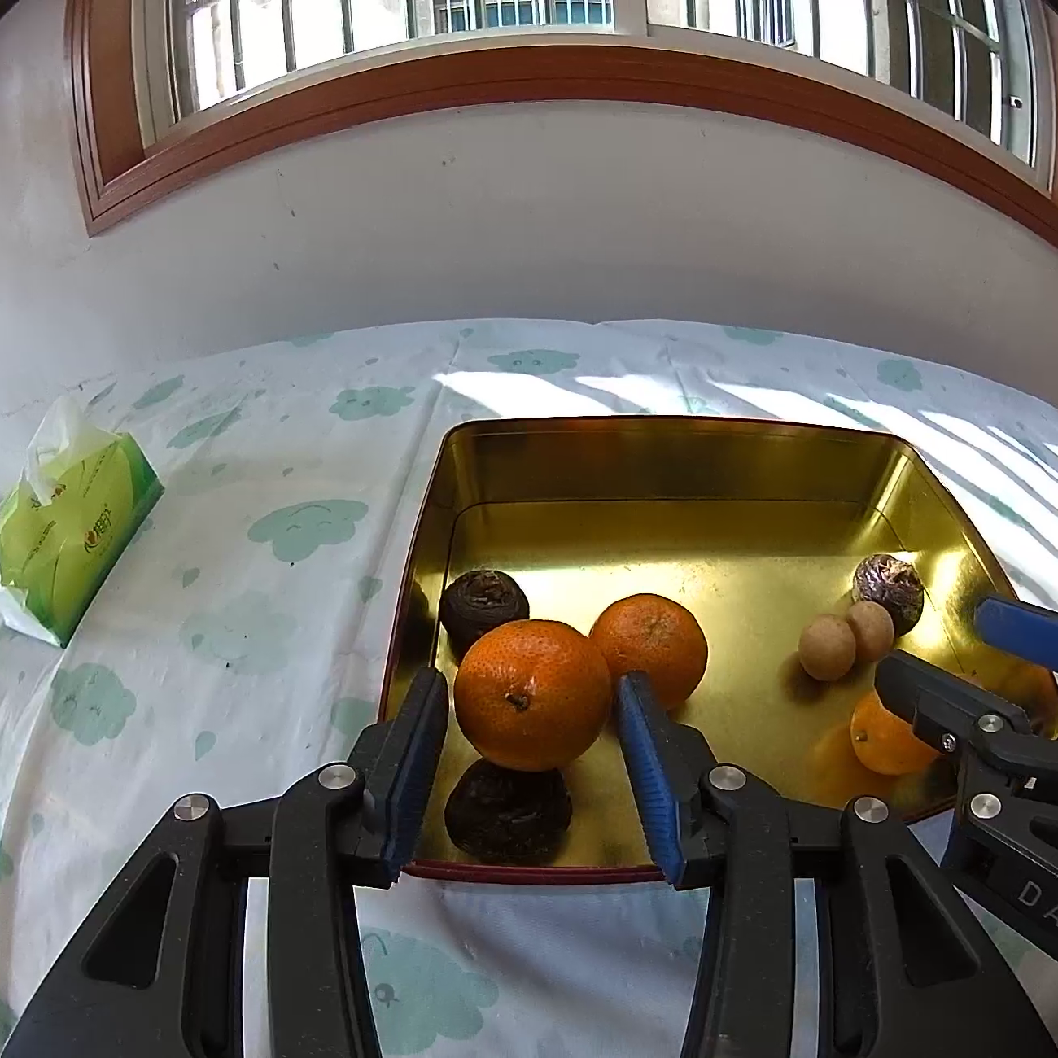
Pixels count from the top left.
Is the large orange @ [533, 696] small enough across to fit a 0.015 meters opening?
No.

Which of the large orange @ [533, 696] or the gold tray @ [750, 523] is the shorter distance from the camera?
the large orange

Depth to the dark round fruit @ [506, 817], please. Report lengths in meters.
Looks like 0.121 meters.

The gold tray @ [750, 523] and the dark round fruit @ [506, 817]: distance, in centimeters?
That's roughly 18.2 centimeters.

